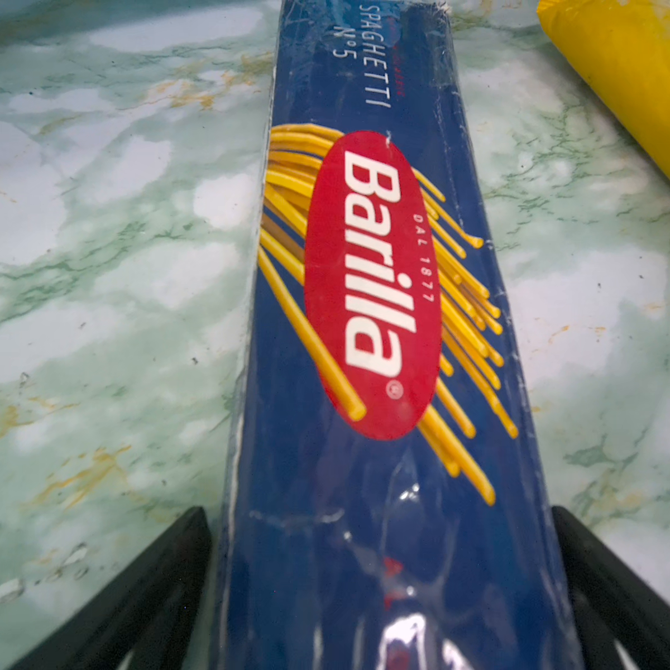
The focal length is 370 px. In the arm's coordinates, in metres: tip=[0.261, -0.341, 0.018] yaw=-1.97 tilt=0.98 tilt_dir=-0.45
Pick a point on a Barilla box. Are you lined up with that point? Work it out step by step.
Barilla box: at (390, 561)
Spot straight below the gripper: (371, 527)
Error right in the picture ≈ 0.000 m
Error up in the picture ≈ -0.005 m
Picture right, in the arm's axes = (cos(yaw), sin(yaw)) = (cos(-1.97), sin(-1.97)) = (-0.389, -0.921)
Picture up, in the arm's axes = (-sin(yaw), cos(yaw)) = (0.921, -0.389)
Move = error right * picture right + error up * picture up = 0.000 * (-0.389, -0.921) + (-0.005) * (0.921, -0.389) = (-0.005, 0.002) m
Target = tip + move = (0.261, -0.341) + (-0.005, 0.002) = (0.256, -0.339) m
Distance to move = sqrt((-0.005)^2 + 0.002^2) = 0.005 m
Lined up (within 0.02 m)? 0.005 < 0.02, so yes
